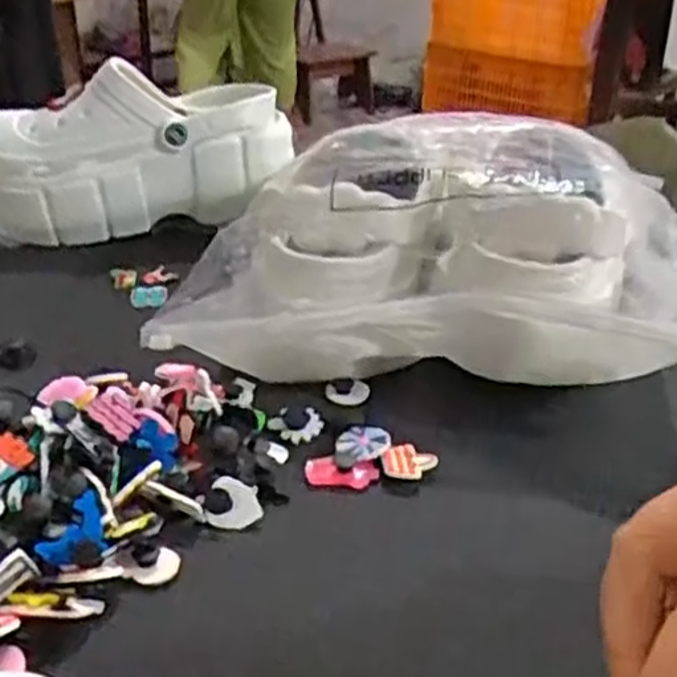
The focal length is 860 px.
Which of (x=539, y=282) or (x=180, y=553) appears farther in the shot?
(x=539, y=282)

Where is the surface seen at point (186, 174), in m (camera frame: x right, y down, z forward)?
(-0.113, -0.121, 0.639)

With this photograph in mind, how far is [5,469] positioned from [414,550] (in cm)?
18.1

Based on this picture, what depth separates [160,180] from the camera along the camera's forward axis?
0.638 m

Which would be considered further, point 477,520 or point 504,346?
point 504,346

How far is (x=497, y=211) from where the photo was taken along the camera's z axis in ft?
1.431

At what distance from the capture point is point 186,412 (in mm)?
410

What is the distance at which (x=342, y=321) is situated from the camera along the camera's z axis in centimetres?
44.9

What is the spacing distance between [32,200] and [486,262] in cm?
34.6

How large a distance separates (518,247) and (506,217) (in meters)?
0.016

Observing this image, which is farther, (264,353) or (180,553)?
(264,353)

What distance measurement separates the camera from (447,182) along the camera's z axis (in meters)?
0.442

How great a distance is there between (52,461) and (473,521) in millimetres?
189

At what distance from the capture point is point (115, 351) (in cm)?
50.9

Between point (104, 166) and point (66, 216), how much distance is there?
0.150 ft

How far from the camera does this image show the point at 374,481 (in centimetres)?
40.8

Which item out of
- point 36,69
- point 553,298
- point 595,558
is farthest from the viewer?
point 36,69

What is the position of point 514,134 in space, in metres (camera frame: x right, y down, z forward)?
(0.104, -0.120, 0.507)

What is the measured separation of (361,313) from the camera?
449 millimetres

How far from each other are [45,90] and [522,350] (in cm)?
51.2

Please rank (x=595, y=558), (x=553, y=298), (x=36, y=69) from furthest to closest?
(x=36, y=69)
(x=553, y=298)
(x=595, y=558)

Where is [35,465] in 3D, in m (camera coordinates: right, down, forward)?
(-0.132, 0.055, 0.372)

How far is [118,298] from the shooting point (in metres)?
0.570
